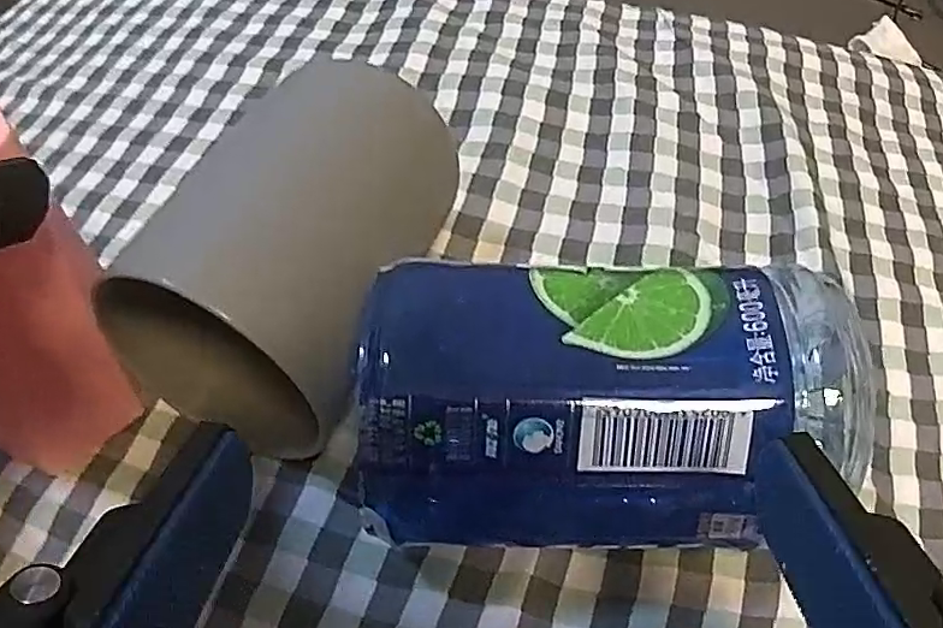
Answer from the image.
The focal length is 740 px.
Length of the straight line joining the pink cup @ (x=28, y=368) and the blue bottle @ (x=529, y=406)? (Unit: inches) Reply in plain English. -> approx 5.2 inches
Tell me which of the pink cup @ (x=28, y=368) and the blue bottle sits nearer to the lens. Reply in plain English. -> The blue bottle, I think.
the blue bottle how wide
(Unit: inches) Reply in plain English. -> It's about 2.4 inches across.
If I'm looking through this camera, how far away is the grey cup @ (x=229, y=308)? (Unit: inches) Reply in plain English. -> Roughly 5.9 inches from the viewpoint.
